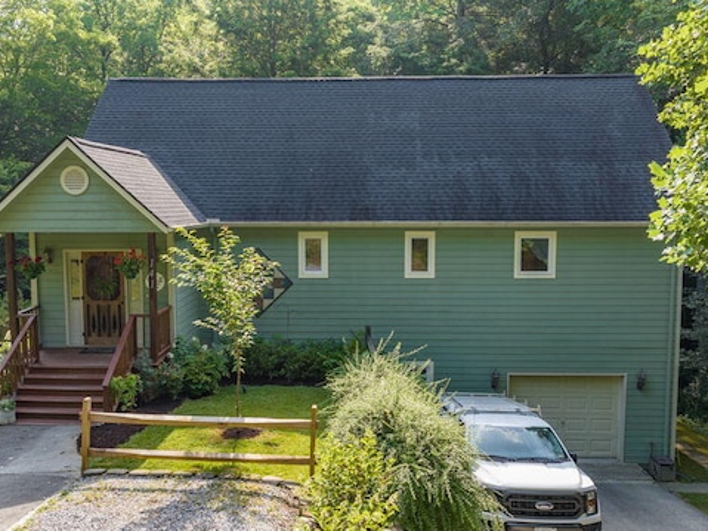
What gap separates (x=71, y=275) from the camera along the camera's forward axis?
513 inches

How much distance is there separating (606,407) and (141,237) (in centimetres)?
1176

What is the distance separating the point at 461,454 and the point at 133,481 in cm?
435

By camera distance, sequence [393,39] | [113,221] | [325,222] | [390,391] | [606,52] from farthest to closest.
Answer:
[393,39] → [606,52] → [325,222] → [113,221] → [390,391]

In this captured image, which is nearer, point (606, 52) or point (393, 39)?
point (606, 52)

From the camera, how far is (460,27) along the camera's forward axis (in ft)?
82.9

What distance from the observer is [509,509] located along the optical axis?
786 centimetres

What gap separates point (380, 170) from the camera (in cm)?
1476

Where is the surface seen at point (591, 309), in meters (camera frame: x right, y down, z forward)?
(5.61, 1.05, 13.78)

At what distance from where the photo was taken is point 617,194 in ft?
45.6

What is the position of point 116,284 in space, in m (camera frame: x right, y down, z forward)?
(-5.49, 0.44, 13.07)

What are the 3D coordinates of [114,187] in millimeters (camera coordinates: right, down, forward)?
(-4529, -1481, 10715)

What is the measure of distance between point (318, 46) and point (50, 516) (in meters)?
24.4

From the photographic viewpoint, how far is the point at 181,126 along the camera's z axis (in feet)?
51.7

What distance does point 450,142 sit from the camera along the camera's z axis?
1535cm

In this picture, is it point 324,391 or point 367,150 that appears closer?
point 324,391

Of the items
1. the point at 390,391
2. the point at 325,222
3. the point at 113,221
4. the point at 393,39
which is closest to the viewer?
the point at 390,391

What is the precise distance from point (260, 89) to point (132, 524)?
13.3 meters

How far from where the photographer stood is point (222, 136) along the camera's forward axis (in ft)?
51.2

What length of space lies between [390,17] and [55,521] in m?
34.6

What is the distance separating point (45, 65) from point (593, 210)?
22576 millimetres

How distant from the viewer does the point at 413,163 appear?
14.9 meters

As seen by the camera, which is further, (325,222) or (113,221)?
(325,222)
